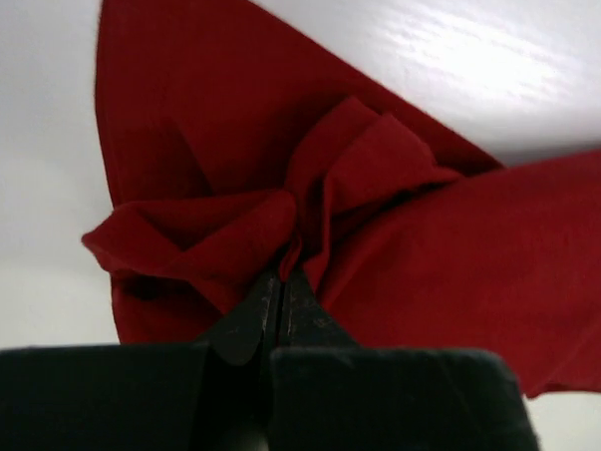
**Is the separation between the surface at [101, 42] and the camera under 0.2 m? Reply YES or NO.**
YES.

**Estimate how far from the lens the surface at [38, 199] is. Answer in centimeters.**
It's roughly 16.9 cm from the lens.

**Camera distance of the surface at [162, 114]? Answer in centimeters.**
It's about 15.5 cm away.

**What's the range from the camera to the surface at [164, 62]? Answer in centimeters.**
Close to 14.6 cm.

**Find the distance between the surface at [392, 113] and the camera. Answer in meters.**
About 0.165 m from the camera.

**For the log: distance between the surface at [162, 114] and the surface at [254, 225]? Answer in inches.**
Straight line: 2.3 in.

